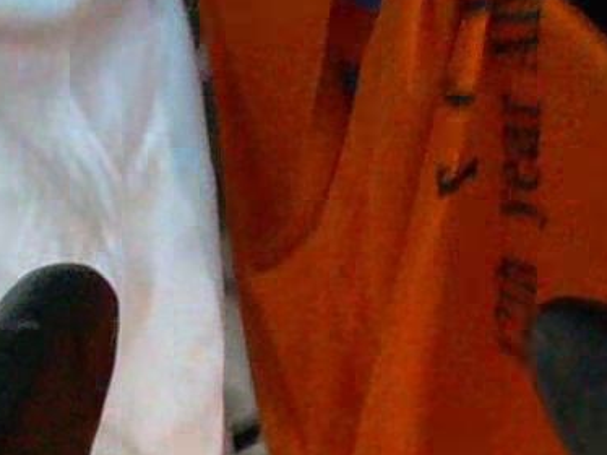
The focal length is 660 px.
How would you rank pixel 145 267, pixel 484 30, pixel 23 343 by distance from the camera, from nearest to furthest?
1. pixel 23 343
2. pixel 484 30
3. pixel 145 267

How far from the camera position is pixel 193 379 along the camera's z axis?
304mm

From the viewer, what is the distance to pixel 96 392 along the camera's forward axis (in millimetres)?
90

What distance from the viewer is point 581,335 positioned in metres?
0.090

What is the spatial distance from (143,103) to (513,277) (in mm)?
178

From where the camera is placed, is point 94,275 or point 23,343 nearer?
point 23,343

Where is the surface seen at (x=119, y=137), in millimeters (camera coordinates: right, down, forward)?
(-78, -38, 279)

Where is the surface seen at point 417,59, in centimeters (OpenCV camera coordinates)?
(4.1, -6.0, 24.1)

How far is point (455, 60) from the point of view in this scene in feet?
0.780

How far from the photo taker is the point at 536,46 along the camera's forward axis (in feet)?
0.717

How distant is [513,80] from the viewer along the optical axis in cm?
22.7

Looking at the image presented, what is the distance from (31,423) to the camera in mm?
65

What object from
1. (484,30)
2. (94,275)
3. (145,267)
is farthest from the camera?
(145,267)

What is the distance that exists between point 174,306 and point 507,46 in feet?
0.592

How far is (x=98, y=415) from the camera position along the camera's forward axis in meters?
0.093

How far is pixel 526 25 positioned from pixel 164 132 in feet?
0.566

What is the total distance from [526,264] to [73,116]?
0.176 m

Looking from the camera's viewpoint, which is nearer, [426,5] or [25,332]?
[25,332]

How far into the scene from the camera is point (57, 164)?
0.233 metres

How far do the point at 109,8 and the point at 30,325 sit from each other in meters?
0.236

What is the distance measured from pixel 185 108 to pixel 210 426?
0.159 metres

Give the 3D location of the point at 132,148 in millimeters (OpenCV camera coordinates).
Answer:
(-75, -34, 288)
